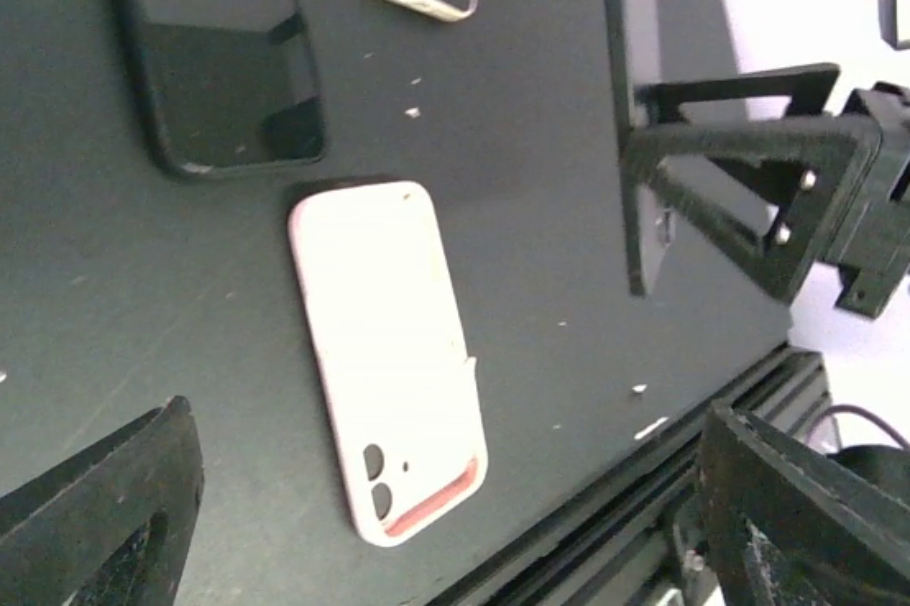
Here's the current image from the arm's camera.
Prompt: would 40 centimeters of forward travel leave the gripper short of the pale phone case at (398,371)
Write 1 for yes and 0 for no.
Response: 0

Prompt: Does the ray from the fingers go within 5 centimeters of the pale phone case at (398,371)? Write 1 for yes and 0 for no.
Response: 0

